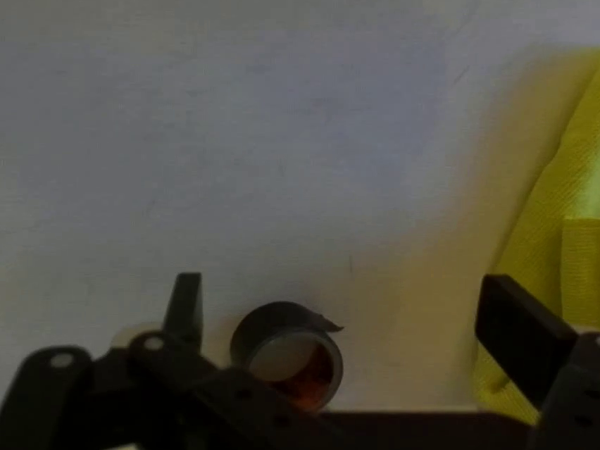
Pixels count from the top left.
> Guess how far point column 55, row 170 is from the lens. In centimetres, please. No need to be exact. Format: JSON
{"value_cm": 20}
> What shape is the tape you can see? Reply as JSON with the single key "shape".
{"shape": "ring"}
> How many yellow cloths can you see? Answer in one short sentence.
I can see one yellow cloth.
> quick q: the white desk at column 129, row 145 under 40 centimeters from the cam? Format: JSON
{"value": true}
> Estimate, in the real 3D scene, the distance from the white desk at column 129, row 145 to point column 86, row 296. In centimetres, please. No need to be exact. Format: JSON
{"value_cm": 7}
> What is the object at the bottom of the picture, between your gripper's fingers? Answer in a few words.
A roll of dark tape
